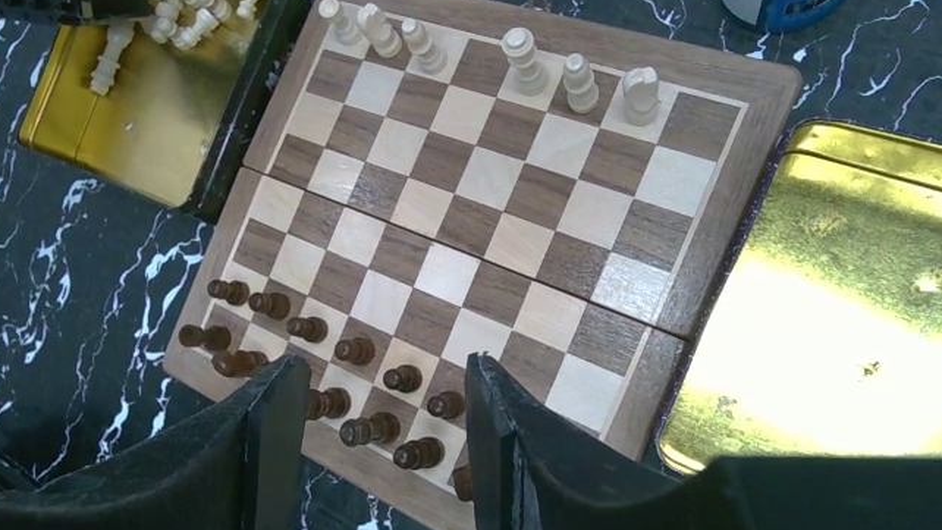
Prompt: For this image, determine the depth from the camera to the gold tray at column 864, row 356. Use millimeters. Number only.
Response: 297

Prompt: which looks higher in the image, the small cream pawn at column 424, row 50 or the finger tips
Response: the small cream pawn at column 424, row 50

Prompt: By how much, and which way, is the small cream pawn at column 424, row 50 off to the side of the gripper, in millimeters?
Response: 17 right

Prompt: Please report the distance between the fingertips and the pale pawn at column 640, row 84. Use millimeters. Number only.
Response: 218

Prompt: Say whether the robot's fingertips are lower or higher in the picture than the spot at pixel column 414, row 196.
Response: lower

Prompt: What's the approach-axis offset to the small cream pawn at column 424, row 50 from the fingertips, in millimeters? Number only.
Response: 247

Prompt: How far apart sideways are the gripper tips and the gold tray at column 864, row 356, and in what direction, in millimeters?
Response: 221 right

